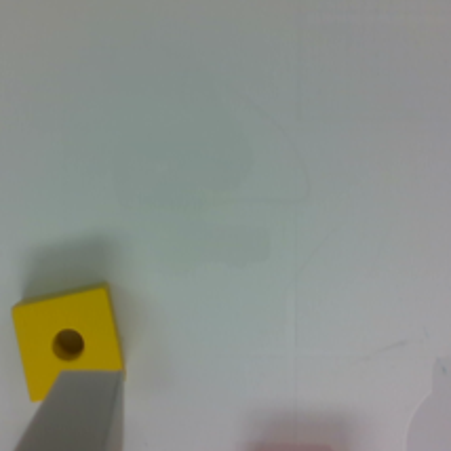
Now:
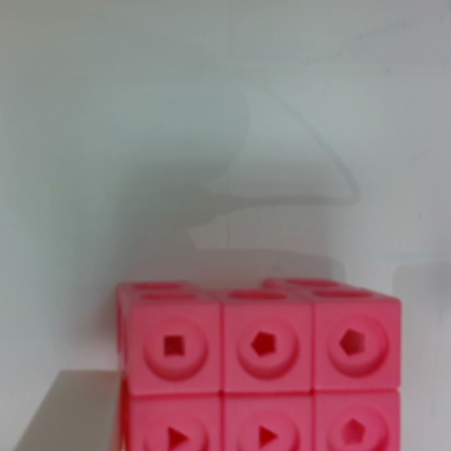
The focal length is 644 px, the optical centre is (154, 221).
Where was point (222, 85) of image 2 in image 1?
[296, 376]
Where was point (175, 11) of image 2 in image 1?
[274, 341]
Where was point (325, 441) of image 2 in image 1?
out of view
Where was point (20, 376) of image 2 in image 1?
out of view
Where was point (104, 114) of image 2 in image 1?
[239, 389]
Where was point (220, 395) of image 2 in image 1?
out of view
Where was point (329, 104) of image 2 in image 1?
[349, 385]
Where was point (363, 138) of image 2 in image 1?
[366, 401]
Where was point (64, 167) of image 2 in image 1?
[220, 414]
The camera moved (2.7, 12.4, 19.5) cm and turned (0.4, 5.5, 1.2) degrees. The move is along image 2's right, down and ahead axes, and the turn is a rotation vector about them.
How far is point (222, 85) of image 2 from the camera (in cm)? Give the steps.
Same point in image 1: (296, 376)
Lens distortion: small
With the camera's turn undone = (296, 376) rotated by (-0.4, -5.5, -1.2) degrees = (236, 376)
Parallax in y = 376 - 85 = 291 px
Pixels from centre = 376 - 221 = 155 px
Depth = (focal length * move down - pixels from centre * move ahead) / parallax = (644 * 12.4 - 155 * 19.5) / 291 = (7985.6 - 3022.5) / 291 = 4963.1 / 291 = 17.1 cm
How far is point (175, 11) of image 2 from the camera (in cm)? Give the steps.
Same point in image 1: (274, 341)
Lens distortion: small
With the camera's turn undone = (274, 341) rotated by (-0.4, -5.5, -1.2) degrees = (214, 342)
Parallax in y = 342 - 11 = 331 px
Pixels from centre = 342 - 221 = 121 px
Depth = (focal length * move down - pixels from centre * move ahead) / parallax = (644 * 12.4 - 121 * 19.5) / 331 = (7985.6 - 2359.5) / 331 = 5626.1 / 331 = 17.0 cm
